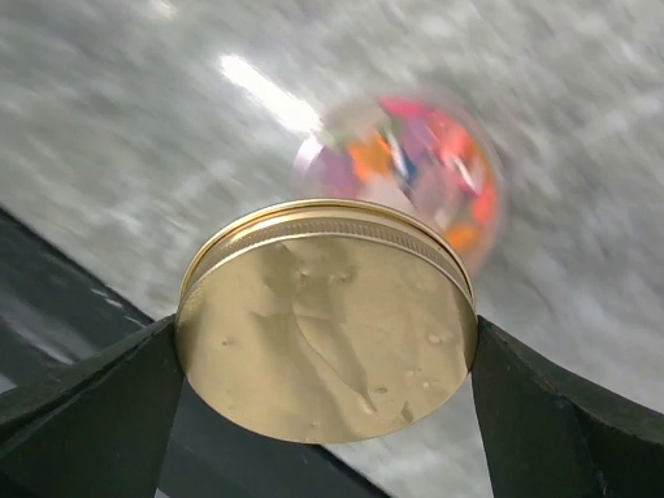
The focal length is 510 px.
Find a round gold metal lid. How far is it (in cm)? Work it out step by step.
Location: (328, 320)
Endpoints: (177, 321), (476, 321)
Apparent size = 476 - 177 = 299 px
True size ~ 7.7 cm
Depth = focal length * true size / apparent size = 510 * 7.7 / 299 = 13.1 cm
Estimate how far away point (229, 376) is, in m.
0.137
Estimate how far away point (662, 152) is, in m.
0.219
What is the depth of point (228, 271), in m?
0.122
